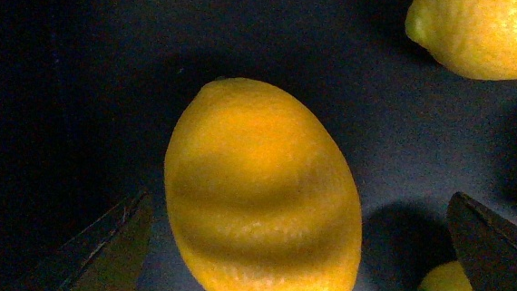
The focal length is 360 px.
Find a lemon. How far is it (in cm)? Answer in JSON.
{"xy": [261, 200], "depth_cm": 10.0}
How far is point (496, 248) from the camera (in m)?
0.08
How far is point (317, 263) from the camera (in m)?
0.10
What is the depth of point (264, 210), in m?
0.10
